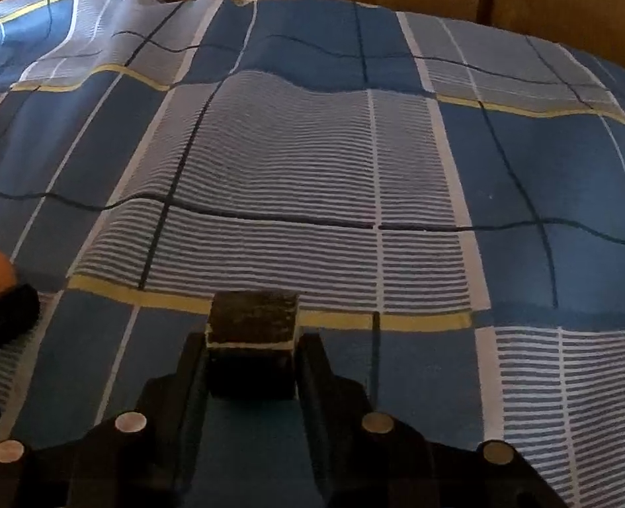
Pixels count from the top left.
Q1. Camera-to-point at 341,4 range (metres)?
A1. 0.320 metres

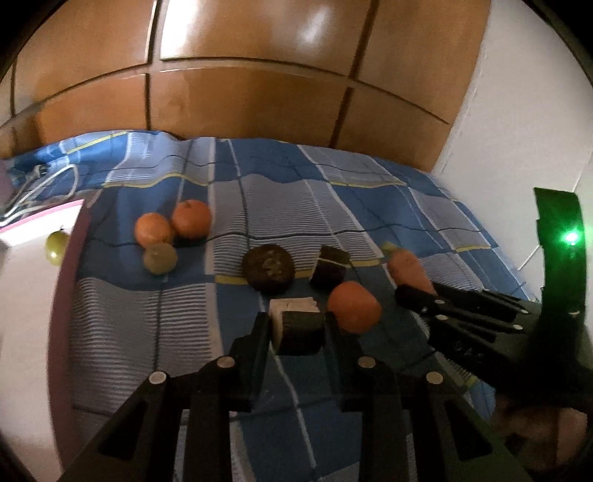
Q2. Camera-to-point at 369,204 range (metres)?
A2. 0.311 metres

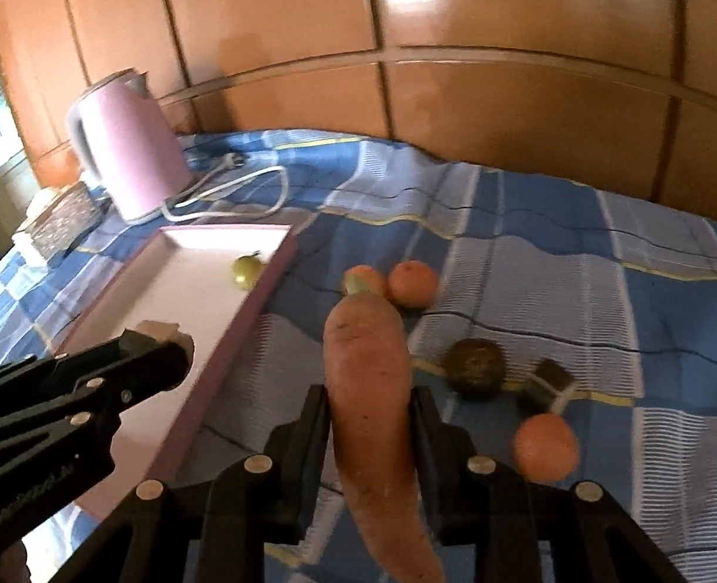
Q3. Camera-to-point at 596,500 range (metres)?
A3. 0.059 metres

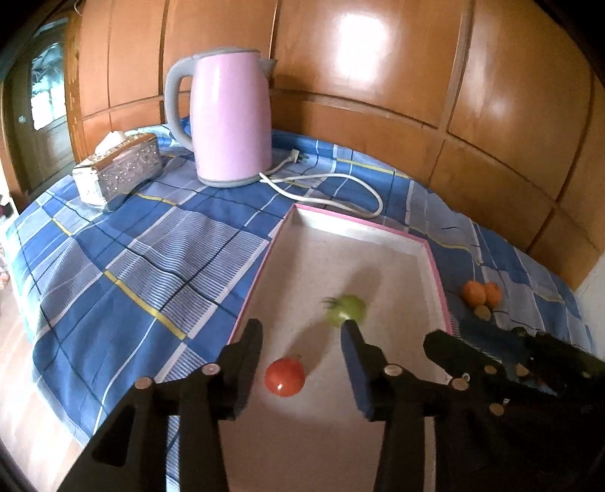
Q4. Camera-to-point at 468,186 range (metres)?
A4. 0.404 metres

